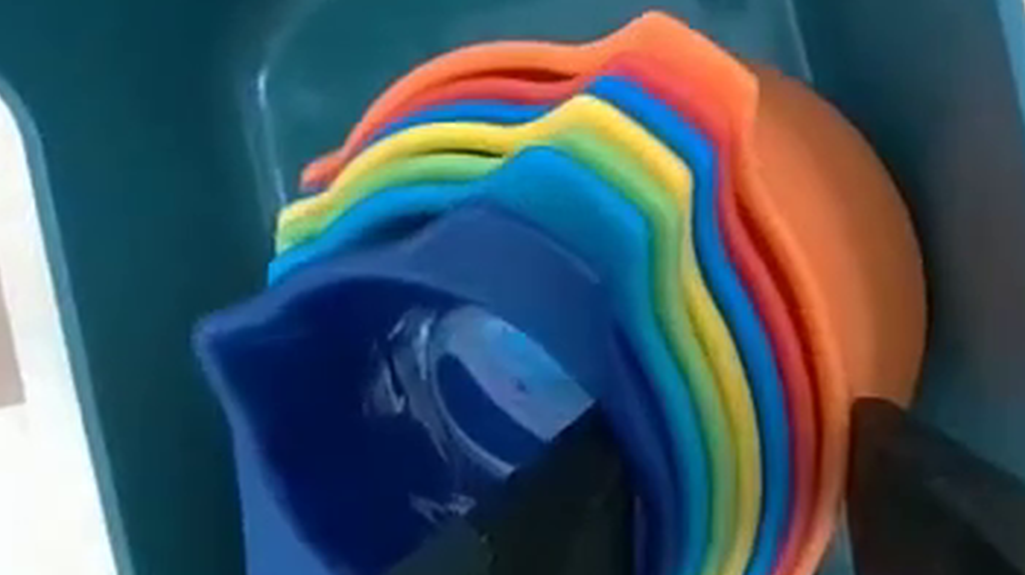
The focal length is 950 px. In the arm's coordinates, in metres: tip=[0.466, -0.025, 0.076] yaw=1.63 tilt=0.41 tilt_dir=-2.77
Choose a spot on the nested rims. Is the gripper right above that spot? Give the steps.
Nested rims: at (713, 436)
Going straight down, the gripper lands at: (746, 444)
Offset right in the picture: about -0.003 m
Offset up in the picture: about 0.002 m
Picture right, in the arm's axes = (cos(yaw), sin(yaw)) = (cos(1.63), sin(1.63)) = (-0.059, 0.998)
Picture up, in the arm's axes = (-sin(yaw), cos(yaw)) = (-0.998, -0.059)
Move = offset right * picture right + offset up * picture up = -0.003 * (-0.059, 0.998) + 0.002 * (-0.998, -0.059) = (-0.002, -0.003) m
Goal = tip + move = (0.466, -0.025) + (-0.002, -0.003) = (0.464, -0.028) m
Length of the move = sqrt((-0.002)^2 + (-0.003)^2) = 0.004 m
Lined up (within 0.02 m)? 0.004 < 0.02, so yes
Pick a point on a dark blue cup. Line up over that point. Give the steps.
Dark blue cup: at (395, 436)
Going straight down, the gripper lands at: (746, 444)
Offset right in the picture: about -0.042 m
Offset up in the picture: about 0.000 m
Picture right, in the arm's axes = (cos(yaw), sin(yaw)) = (cos(1.63), sin(1.63)) = (-0.059, 0.998)
Picture up, in the arm's axes = (-sin(yaw), cos(yaw)) = (-0.998, -0.059)
Move = offset right * picture right + offset up * picture up = -0.042 * (-0.059, 0.998) + 0.000 * (-0.998, -0.059) = (0.002, -0.042) m
Goal = tip + move = (0.466, -0.025) + (0.002, -0.042) = (0.468, -0.067) m
Length of the move = sqrt(0.002^2 + (-0.042)^2) = 0.042 m
Lined up to begin with (within 0.02 m)? 0.042 >= 0.02, so no
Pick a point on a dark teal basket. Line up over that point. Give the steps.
Dark teal basket: at (30, 13)
Going straight down, the gripper lands at: (746, 444)
Offset right in the picture: about -0.107 m
Offset up in the picture: about 0.060 m
Picture right, in the arm's axes = (cos(yaw), sin(yaw)) = (cos(1.63), sin(1.63)) = (-0.059, 0.998)
Picture up, in the arm's axes = (-sin(yaw), cos(yaw)) = (-0.998, -0.059)
Move = offset right * picture right + offset up * picture up = -0.107 * (-0.059, 0.998) + 0.060 * (-0.998, -0.059) = (-0.054, -0.110) m
Goal = tip + move = (0.466, -0.025) + (-0.054, -0.110) = (0.412, -0.135) m
Length of the move = sqrt((-0.054)^2 + (-0.110)^2) = 0.123 m
Lined up to begin with (within 0.02 m)? 0.123 >= 0.02, so no
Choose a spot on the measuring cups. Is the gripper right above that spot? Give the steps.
Measuring cups: at (673, 188)
Going straight down, the gripper lands at: (746, 444)
Offset right in the picture: about -0.006 m
Offset up in the picture: about 0.027 m
Picture right, in the arm's axes = (cos(yaw), sin(yaw)) = (cos(1.63), sin(1.63)) = (-0.059, 0.998)
Picture up, in the arm's axes = (-sin(yaw), cos(yaw)) = (-0.998, -0.059)
Move = offset right * picture right + offset up * picture up = -0.006 * (-0.059, 0.998) + 0.027 * (-0.998, -0.059) = (-0.027, -0.008) m
Goal = tip + move = (0.466, -0.025) + (-0.027, -0.008) = (0.439, -0.033) m
Length of the move = sqrt((-0.027)^2 + (-0.008)^2) = 0.028 m
Lined up (within 0.02 m)? 0.028 >= 0.02, so no
